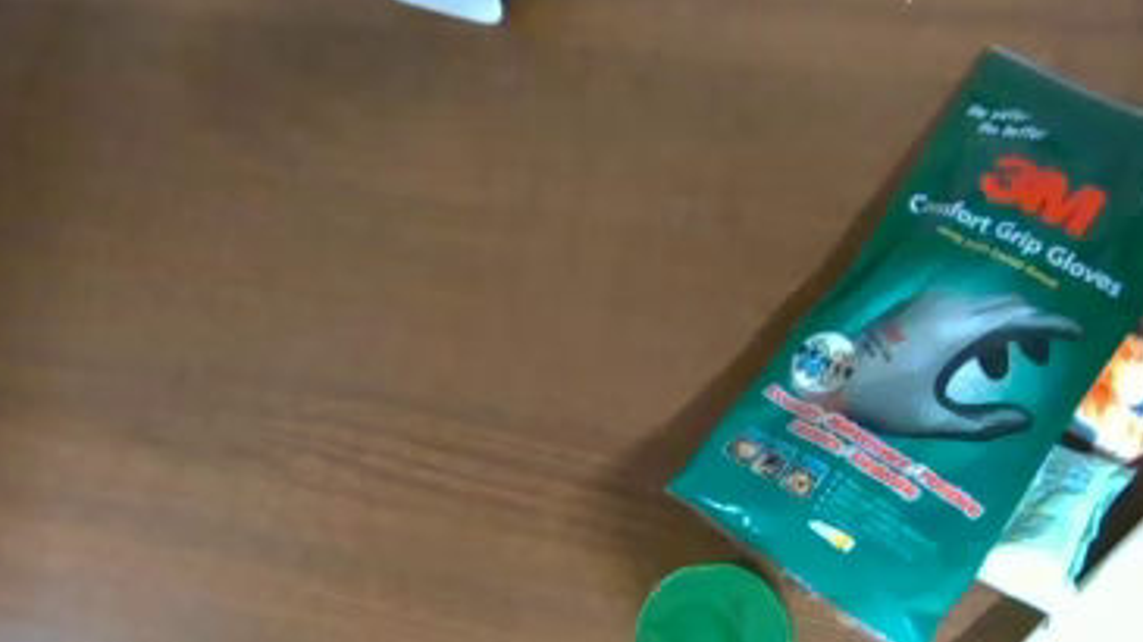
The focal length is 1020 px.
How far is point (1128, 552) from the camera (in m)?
0.45
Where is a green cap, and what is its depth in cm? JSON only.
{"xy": [712, 634], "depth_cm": 42.1}
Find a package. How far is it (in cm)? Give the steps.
Pixel: (859, 474)
Opposite edges: (854, 261), (1076, 402)
Size in the image = √((1076 - 854)² + (402 - 261)²) = 263 px
Real size ≈ 12.6 cm
Distance = focal length · real size / size in the image = 1020 · 12.6 / 263 = 48.9 cm
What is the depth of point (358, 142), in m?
0.60
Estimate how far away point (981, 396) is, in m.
0.47
